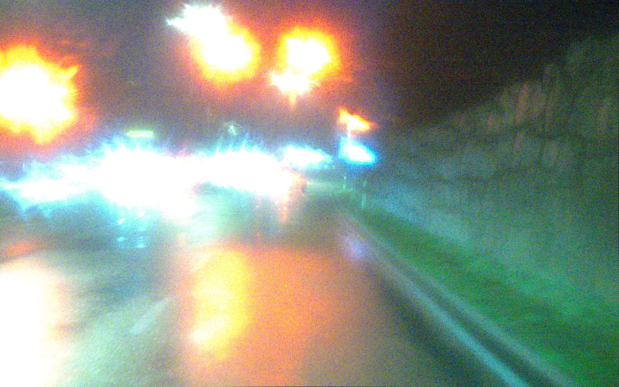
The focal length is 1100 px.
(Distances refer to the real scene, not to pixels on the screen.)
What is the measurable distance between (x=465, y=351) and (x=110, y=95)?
4754 cm

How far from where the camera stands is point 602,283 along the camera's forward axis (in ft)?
35.5

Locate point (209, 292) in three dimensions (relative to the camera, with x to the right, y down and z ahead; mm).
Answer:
(-1205, 1257, 13564)

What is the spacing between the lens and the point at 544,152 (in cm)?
1416

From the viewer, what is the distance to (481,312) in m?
11.4

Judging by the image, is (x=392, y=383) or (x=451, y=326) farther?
(x=451, y=326)

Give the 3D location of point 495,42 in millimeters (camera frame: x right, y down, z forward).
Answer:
(6089, -4733, 35757)

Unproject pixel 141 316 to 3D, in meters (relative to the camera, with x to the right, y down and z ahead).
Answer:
(-1.70, 1.28, 11.28)

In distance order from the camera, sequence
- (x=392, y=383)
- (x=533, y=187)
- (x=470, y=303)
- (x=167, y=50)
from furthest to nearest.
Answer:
(x=167, y=50), (x=533, y=187), (x=470, y=303), (x=392, y=383)

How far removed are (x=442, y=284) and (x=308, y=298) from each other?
2540mm

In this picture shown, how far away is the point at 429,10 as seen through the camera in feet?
118

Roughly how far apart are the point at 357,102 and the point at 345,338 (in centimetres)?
3686

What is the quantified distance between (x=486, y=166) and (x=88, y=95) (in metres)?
39.6

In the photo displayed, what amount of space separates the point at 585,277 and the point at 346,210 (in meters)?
35.5

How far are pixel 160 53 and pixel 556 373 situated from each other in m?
48.9

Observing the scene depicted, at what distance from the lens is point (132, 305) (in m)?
11.8

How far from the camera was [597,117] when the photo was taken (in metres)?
11.8

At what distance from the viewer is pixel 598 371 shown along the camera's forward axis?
7.90 meters

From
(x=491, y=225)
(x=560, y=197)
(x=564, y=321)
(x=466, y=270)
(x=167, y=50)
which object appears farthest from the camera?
(x=167, y=50)

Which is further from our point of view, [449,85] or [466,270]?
[449,85]

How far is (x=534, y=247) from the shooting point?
14162 mm

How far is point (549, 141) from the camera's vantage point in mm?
14321

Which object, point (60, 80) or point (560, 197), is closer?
point (560, 197)
